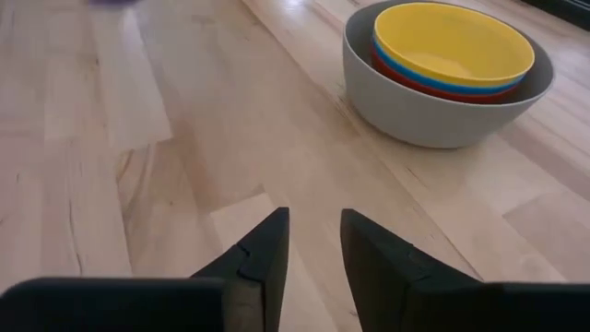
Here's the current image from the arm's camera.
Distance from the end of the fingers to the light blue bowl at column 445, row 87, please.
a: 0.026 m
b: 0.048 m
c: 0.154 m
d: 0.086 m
c
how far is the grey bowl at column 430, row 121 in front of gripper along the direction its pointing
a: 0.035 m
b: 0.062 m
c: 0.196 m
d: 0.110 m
d
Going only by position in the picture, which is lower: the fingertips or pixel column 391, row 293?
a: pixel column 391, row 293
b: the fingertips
a
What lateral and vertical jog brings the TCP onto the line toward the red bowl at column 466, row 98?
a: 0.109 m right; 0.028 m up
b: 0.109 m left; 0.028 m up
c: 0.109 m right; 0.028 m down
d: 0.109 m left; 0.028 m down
a
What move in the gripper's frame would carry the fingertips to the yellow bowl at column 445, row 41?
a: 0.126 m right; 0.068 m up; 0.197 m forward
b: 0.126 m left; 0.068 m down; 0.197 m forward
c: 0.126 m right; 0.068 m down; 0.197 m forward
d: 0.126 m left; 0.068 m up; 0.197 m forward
a
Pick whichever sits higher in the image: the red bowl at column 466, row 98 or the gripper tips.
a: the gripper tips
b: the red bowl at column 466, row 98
b
